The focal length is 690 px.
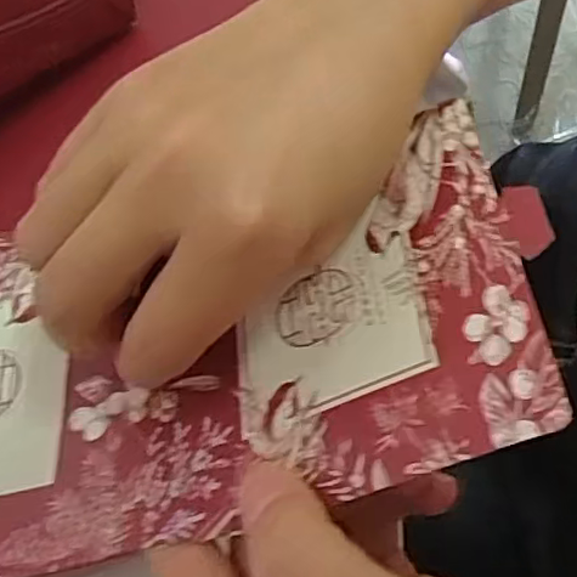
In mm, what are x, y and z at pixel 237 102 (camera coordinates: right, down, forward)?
(-11, -42, 153)

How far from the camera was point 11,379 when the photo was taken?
0.690ft

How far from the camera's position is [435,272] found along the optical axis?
0.176 m

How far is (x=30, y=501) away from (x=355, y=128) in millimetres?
122

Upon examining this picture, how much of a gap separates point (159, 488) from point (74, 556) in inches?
0.88

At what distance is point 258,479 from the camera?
0.178 meters

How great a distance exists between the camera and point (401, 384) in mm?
170

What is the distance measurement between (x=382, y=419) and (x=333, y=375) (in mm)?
19

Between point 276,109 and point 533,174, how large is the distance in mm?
349

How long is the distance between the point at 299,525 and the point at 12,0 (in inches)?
9.00

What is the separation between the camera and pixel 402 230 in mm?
187

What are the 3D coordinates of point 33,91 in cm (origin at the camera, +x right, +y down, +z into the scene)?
(-11.2, -8.9, 31.6)

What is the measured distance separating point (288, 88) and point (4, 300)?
11.3 cm

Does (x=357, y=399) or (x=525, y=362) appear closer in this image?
(x=525, y=362)

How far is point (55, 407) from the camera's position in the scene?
0.206 metres

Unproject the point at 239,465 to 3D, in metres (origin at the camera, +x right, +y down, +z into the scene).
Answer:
(-0.011, 0.043, 0.188)

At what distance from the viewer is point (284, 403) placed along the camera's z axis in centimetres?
18.9

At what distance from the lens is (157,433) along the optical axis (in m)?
0.196

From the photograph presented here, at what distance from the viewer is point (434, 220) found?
18.2 centimetres

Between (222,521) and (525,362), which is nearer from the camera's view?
(525,362)
